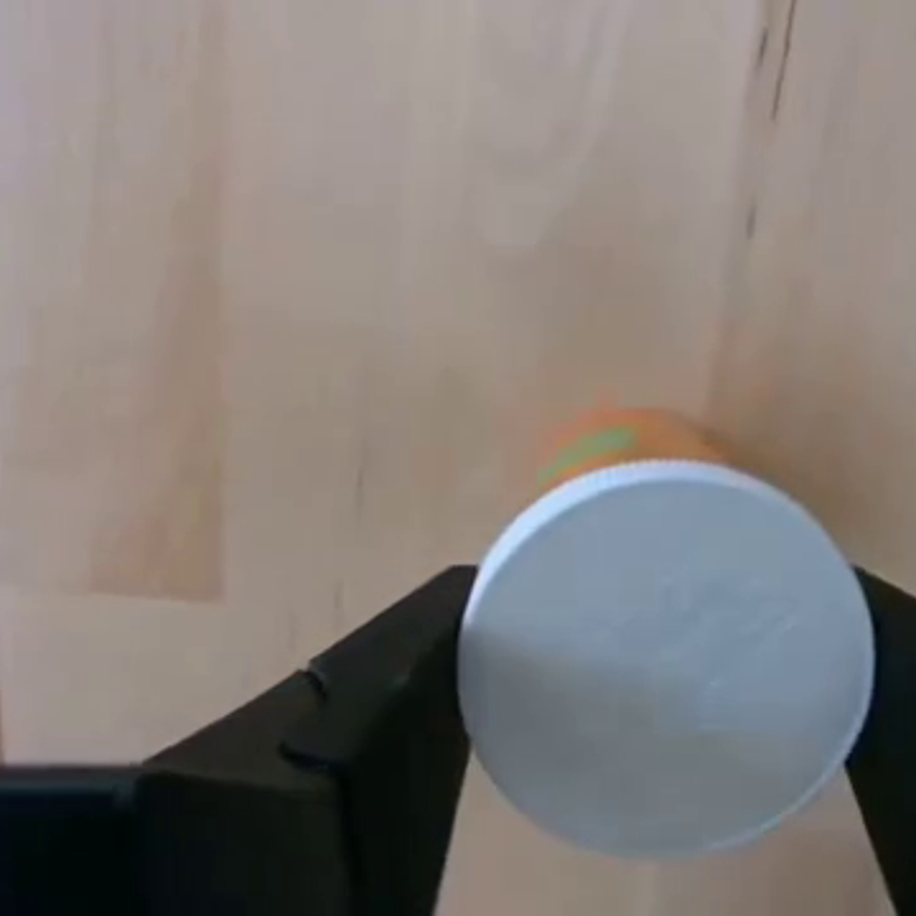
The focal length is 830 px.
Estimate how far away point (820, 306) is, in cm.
15.0
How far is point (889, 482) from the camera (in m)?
0.157
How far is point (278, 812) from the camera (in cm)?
5.0
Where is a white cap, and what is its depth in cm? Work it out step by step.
Position in the image: (665, 639)
Opposite edges: (459, 659), (874, 659)
Size in the image = 874 - 459 = 415 px
Actual size ≈ 4.3 cm
Depth = focal length · actual size / size in the image = 830 · 4.3 / 415 = 8.6 cm
